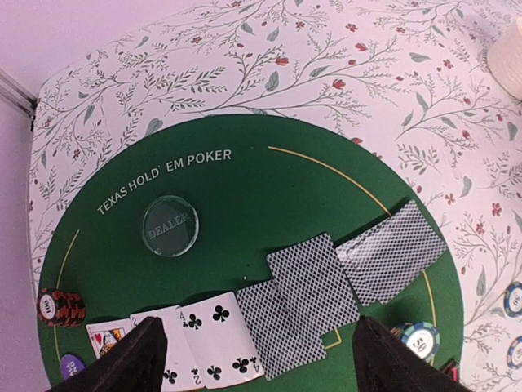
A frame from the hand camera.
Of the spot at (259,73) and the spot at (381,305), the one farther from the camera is the spot at (259,73).
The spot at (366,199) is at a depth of 25.1 cm.
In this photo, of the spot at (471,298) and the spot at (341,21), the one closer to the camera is the spot at (471,298).
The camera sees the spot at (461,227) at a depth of 23.2 cm.
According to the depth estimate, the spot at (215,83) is 30.9 cm from the camera.
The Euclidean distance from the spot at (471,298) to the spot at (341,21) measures 37.4 cm.
